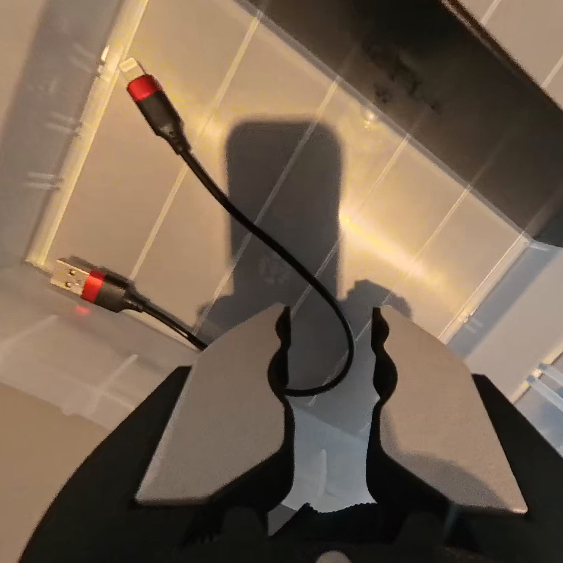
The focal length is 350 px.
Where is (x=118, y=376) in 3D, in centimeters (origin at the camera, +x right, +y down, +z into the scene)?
(-5.8, 3.7, 13.4)

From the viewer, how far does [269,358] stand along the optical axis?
0.318 feet

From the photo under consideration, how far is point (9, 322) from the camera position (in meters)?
0.135

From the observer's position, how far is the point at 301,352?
0.169m

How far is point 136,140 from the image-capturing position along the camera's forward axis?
0.155 m

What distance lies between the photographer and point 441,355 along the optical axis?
93mm

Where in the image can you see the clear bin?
(51, 167)

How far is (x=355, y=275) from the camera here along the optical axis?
0.159 meters

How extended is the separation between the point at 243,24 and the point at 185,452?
5.75 inches

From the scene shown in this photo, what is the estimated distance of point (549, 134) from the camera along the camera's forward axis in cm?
7.8

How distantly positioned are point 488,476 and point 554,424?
6.2 cm

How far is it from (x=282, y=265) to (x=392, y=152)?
6.6 cm

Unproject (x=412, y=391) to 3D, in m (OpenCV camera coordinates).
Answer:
(0.033, 0.028, 0.081)

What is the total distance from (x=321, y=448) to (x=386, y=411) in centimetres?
9.4

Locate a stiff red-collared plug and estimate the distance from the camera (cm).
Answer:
[93, 284], 16.0 cm

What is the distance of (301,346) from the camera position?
0.553 feet
